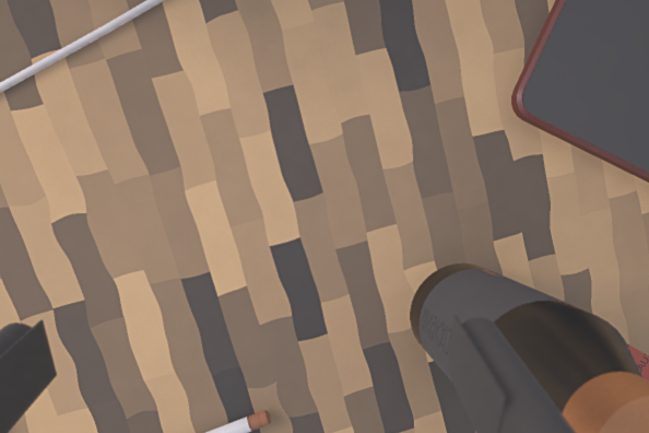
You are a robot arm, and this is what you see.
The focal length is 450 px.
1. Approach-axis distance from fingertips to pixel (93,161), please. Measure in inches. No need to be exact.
~4 inches
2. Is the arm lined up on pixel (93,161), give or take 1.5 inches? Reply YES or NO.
NO
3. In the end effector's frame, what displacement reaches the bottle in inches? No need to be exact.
right: 3 inches, down: 1 inch and forward: 0 inches
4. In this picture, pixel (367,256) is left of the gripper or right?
right
